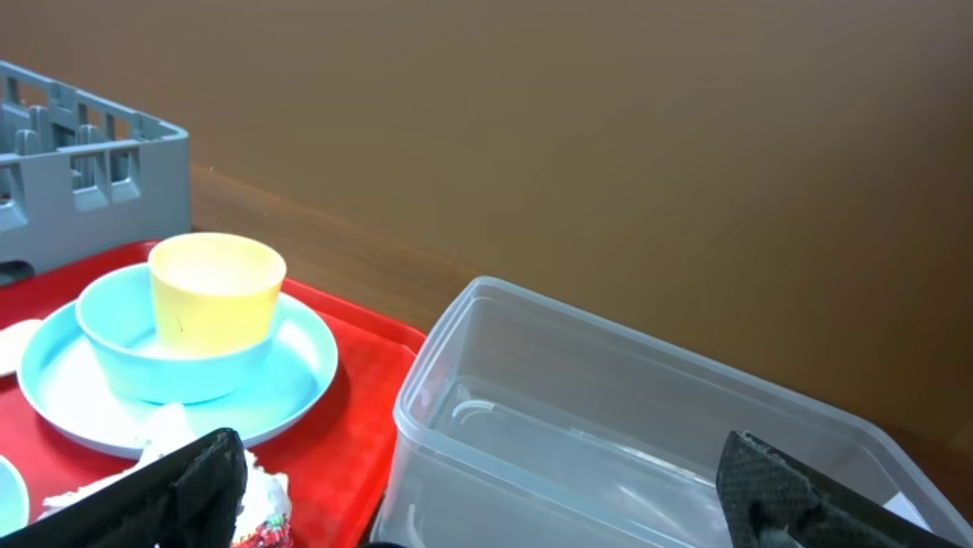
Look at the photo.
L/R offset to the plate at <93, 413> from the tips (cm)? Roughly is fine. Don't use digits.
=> Left: twenty-two centimetres.
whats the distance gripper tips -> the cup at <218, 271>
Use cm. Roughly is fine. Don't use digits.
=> Twenty-seven centimetres.
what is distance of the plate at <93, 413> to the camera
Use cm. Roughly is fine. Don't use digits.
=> Twenty-eight centimetres.
